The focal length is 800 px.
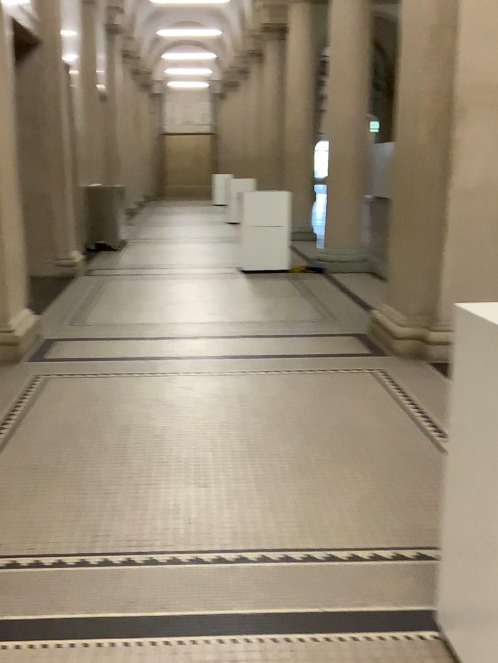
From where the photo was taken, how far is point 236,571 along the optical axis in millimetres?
2743

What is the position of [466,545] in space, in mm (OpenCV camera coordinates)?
(583, 575, 2159)

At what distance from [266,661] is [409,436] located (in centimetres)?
208

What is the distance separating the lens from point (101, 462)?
148 inches

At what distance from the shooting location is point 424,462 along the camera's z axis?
12.4 feet

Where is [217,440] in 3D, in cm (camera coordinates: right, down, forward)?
(-16, 55, 407)

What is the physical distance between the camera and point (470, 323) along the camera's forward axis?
6.93 feet

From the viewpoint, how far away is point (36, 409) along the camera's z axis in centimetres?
453

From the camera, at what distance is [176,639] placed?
2343 mm

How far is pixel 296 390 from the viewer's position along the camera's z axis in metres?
4.86

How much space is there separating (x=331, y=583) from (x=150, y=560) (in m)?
0.64

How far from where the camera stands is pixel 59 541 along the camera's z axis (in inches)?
116

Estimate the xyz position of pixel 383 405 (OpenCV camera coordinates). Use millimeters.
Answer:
(762, 427, 4587)

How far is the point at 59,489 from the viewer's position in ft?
11.3
